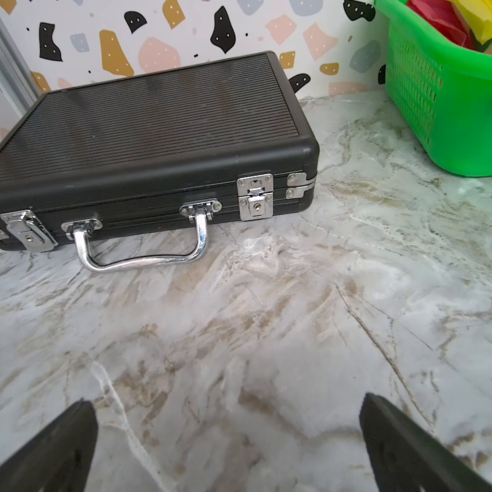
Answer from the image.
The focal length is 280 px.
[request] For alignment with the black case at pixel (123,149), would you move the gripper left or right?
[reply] left
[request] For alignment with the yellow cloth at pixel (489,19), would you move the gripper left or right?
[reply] right
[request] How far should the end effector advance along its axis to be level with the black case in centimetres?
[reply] 18.3 centimetres
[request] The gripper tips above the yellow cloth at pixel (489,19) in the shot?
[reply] no
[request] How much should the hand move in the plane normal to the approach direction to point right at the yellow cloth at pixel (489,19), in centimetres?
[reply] right by 20.1 centimetres, up by 14.3 centimetres
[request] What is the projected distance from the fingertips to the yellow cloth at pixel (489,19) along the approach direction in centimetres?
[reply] 20.5 centimetres
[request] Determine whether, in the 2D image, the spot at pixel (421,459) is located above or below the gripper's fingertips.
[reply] below
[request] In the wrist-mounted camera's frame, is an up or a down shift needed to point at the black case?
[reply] up
